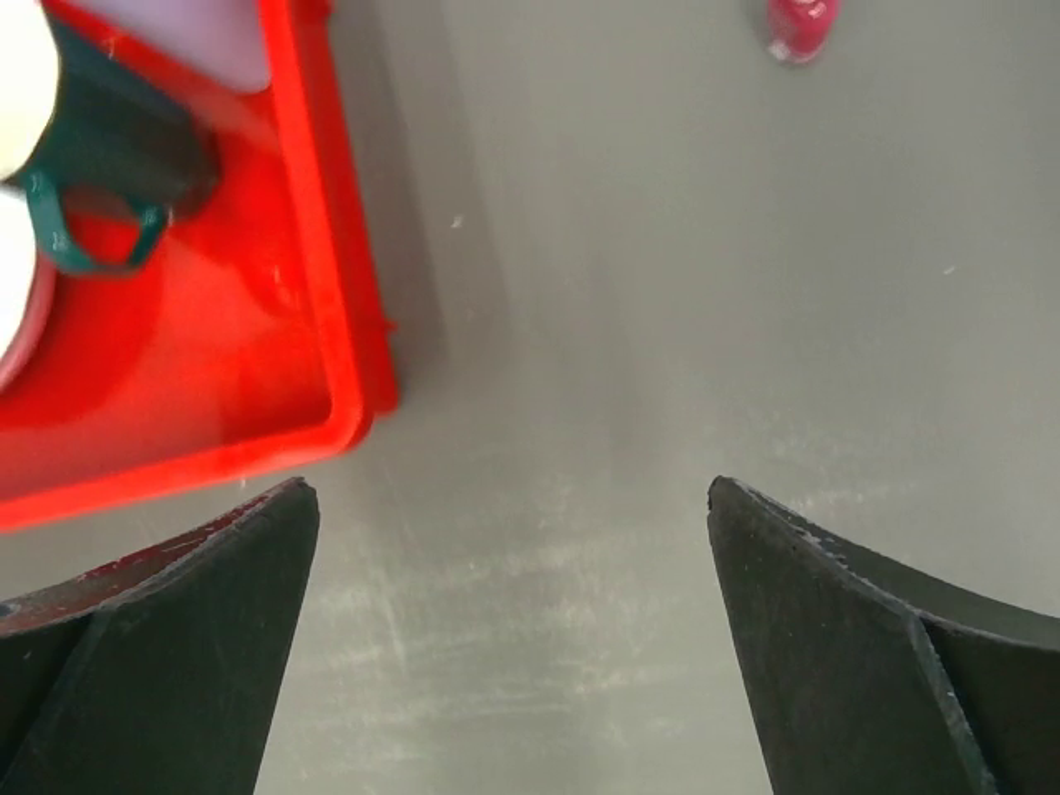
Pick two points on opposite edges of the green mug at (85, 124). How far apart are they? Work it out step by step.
Physical size ≈ 7.5 cm
Endpoints: (28, 206), (126, 68)
Apparent size = sqrt((126 - 28)^2 + (206 - 68)^2) = 169 px
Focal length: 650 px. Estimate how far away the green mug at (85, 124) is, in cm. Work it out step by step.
Depth = focal length * physical size / apparent size = 650 * 7.5 / 169 = 28.8 cm
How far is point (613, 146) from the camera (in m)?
0.319
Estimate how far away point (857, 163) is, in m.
0.295
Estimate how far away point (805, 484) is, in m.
0.298
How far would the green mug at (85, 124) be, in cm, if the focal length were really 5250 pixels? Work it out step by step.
Depth = focal length * physical size / apparent size = 5250 * 7.5 / 169 = 233.0 cm
